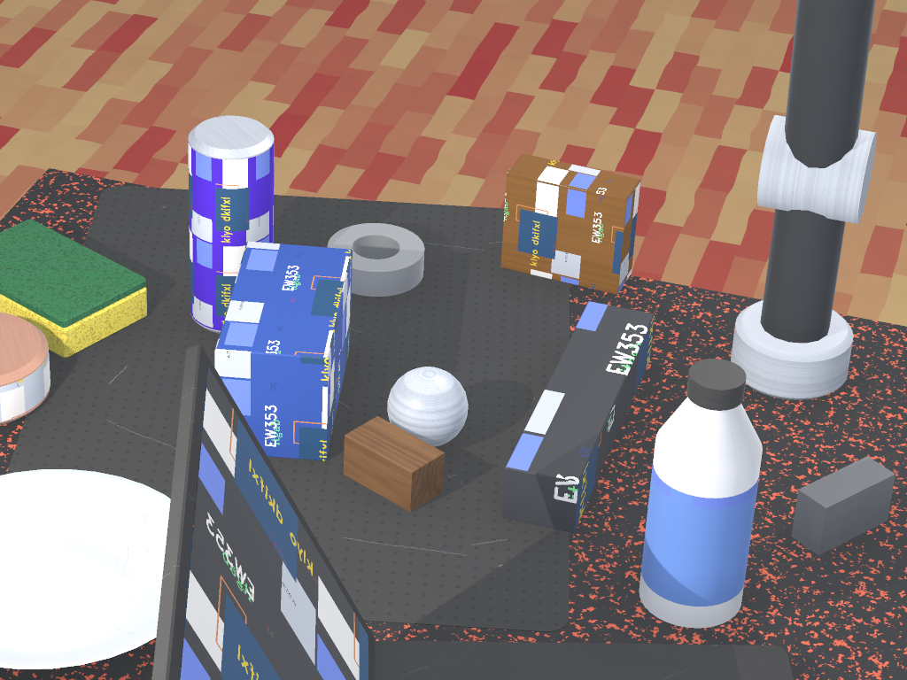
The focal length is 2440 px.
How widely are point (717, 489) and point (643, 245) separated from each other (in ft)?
6.44

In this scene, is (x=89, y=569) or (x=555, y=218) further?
(x=555, y=218)

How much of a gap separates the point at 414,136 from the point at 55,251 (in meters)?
1.91

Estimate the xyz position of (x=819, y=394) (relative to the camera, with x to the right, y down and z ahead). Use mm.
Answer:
(229, 34, 1526)

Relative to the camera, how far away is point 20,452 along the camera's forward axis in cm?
144.2

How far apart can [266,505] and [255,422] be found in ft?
0.81

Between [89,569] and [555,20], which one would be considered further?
[555,20]

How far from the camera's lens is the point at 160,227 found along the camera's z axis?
1.67 meters

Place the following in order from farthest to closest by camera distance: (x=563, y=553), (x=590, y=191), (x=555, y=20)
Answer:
(x=555, y=20), (x=590, y=191), (x=563, y=553)

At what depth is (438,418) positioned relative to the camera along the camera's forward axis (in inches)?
56.58

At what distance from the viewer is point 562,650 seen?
50.93 inches

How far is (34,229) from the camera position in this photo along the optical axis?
1.61 metres

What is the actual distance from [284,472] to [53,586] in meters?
0.17

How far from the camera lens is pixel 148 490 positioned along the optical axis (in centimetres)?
137.4

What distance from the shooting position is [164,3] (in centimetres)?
380.1

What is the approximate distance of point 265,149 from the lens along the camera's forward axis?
1.50 m

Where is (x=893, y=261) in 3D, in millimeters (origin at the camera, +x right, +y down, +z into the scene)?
(581, -104, 3226)
